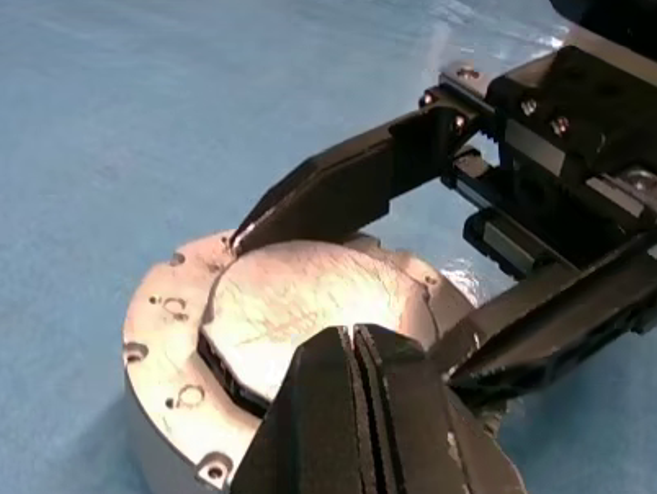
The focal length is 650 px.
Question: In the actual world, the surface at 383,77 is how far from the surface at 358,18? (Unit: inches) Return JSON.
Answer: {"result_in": 4.4}

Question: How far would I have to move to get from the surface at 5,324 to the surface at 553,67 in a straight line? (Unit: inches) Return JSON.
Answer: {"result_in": 6.7}

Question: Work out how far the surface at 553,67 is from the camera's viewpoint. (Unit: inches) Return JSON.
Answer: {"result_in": 6.8}

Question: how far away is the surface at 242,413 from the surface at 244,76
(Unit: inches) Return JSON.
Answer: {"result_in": 11.3}

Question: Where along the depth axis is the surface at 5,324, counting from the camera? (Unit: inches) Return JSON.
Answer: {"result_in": 7.4}

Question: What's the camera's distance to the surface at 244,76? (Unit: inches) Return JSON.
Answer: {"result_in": 15.1}

